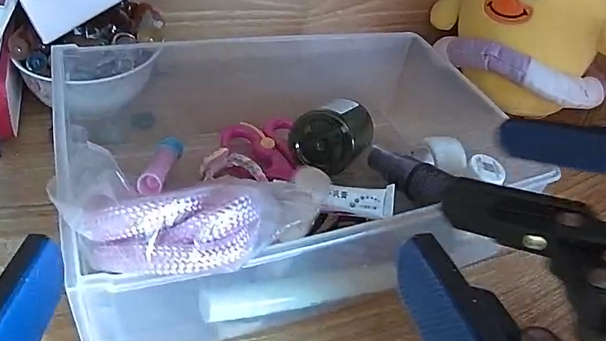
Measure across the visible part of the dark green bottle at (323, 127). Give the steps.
True size ≈ 3.9 cm
Endpoints: (307, 111), (354, 158)
Size in pixels = sqrt((354 - 307)^2 + (158 - 111)^2) = 66 px
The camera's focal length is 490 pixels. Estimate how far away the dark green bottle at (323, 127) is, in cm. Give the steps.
Distance from the camera = focal length * true size / size in pixels = 490 * 3.9 / 66 = 29.0 cm
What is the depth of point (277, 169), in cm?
29.6
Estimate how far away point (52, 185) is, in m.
0.163
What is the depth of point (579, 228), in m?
0.109
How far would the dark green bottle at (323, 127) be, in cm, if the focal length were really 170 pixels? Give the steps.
Distance from the camera = focal length * true size / size in pixels = 170 * 3.9 / 66 = 10.0 cm
